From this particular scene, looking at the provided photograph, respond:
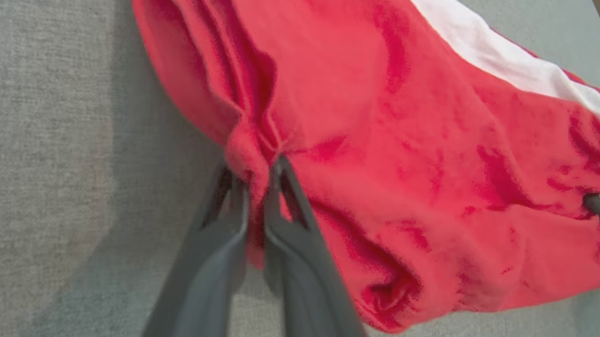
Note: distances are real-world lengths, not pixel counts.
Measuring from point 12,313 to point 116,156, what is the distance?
0.050 metres

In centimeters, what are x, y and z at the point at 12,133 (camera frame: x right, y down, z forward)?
(-7.7, -0.9, 10.7)

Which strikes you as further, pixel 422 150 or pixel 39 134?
pixel 422 150

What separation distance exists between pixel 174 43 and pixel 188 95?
0.75 inches

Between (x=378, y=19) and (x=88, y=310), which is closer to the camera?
(x=88, y=310)

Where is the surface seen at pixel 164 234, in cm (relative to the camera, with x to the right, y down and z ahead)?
(-4.3, 2.1, 13.3)

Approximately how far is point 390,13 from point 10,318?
0.184m

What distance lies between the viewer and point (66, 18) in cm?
12.0

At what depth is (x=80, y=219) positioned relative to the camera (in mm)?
116

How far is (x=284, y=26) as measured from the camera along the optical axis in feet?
0.514

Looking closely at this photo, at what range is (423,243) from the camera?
0.181 meters

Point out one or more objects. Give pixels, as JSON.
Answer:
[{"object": "garment", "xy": [348, 104]}]

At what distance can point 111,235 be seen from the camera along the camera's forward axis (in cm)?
12.2

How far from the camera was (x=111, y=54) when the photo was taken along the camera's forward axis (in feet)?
0.422

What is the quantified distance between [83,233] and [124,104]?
1.62 inches

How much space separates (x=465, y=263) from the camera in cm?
19.5

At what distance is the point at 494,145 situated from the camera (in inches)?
8.94
